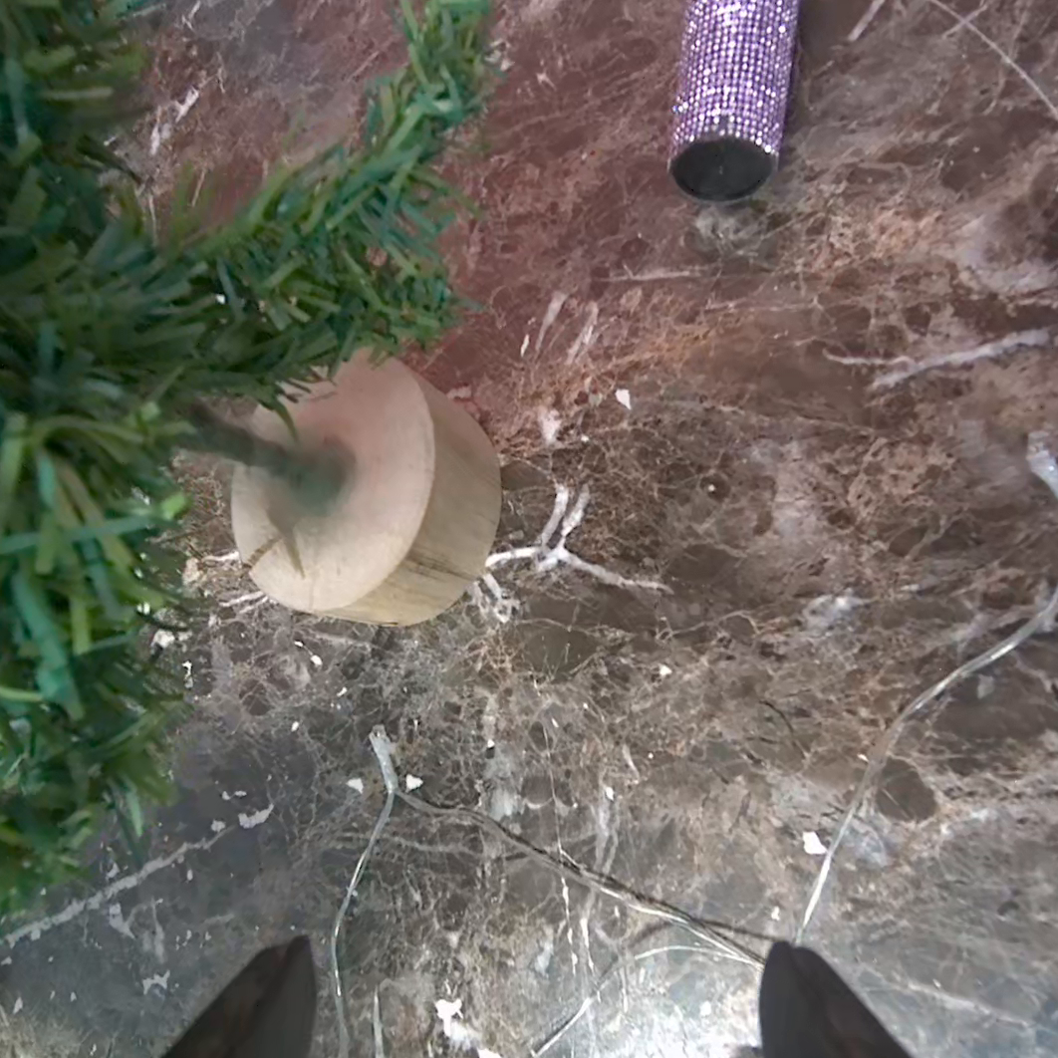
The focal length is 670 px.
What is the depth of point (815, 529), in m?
0.22
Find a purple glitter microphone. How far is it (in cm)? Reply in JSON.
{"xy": [737, 38], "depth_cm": 21.5}
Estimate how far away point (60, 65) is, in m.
0.11
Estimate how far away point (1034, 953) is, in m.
0.18
